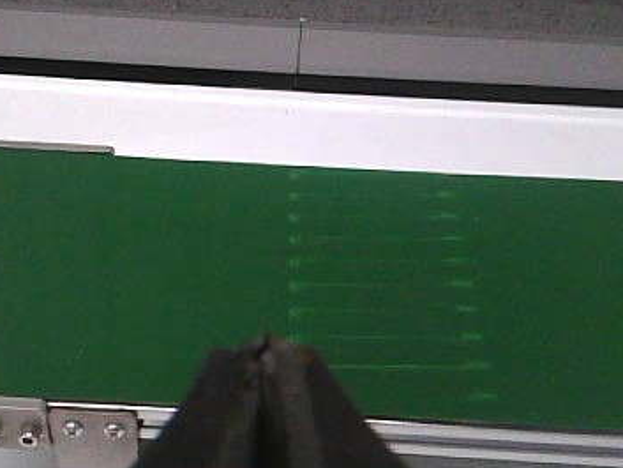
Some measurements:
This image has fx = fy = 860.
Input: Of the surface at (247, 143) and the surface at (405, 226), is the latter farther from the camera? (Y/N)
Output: N
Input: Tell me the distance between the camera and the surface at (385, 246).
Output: approximately 0.402 m
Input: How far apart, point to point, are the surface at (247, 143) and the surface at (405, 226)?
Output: approximately 0.179 m
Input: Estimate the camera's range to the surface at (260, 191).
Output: approximately 0.423 m
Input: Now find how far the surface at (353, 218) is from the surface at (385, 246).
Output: approximately 0.023 m
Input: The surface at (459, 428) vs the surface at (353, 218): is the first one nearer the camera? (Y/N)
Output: Y
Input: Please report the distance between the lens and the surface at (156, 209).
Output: approximately 0.408 m
